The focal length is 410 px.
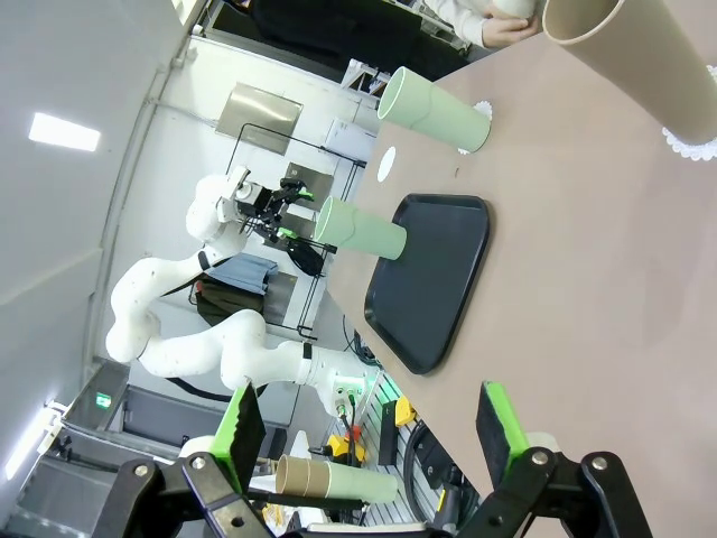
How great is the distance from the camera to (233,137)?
400.1cm

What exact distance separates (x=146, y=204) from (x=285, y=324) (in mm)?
2042

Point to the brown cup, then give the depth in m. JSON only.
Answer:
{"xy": [627, 62], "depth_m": 0.194}

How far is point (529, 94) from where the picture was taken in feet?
1.621

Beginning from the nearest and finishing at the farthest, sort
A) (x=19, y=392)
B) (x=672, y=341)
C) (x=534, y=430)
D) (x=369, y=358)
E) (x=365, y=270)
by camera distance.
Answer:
(x=672, y=341) → (x=534, y=430) → (x=365, y=270) → (x=369, y=358) → (x=19, y=392)

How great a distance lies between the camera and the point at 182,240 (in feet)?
13.266

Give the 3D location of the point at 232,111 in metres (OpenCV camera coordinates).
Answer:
(-1.403, -1.798, 3.945)

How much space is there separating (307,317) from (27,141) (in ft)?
11.157

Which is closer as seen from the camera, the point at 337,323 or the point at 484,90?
the point at 484,90

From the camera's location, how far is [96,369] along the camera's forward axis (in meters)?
4.125

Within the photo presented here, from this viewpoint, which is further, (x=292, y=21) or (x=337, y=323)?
(x=337, y=323)

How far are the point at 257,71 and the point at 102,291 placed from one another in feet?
9.752

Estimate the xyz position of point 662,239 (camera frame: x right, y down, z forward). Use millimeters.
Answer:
(243, -33, 267)

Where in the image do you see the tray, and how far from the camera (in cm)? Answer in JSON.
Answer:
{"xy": [431, 281], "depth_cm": 61.6}

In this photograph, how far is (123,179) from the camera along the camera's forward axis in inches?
138.42

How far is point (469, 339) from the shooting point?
1.602 ft

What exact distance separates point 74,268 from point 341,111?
3.192 m

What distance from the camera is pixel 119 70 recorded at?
8.156 ft

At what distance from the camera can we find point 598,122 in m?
0.359
